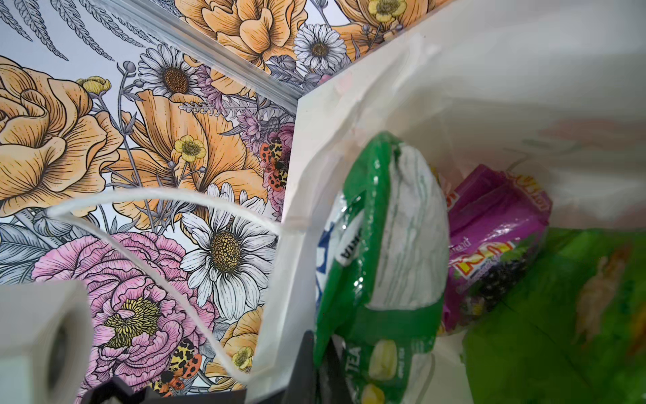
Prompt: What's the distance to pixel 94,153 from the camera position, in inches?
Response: Around 17.3 in.

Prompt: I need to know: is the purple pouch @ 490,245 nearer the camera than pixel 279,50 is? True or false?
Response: True.

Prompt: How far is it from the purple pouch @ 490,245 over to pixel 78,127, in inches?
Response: Around 26.3 in.

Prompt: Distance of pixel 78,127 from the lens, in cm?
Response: Around 42.6 cm.

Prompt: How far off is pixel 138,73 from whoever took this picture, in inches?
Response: Around 18.9 in.

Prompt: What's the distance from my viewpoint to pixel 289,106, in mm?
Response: Around 705 mm.

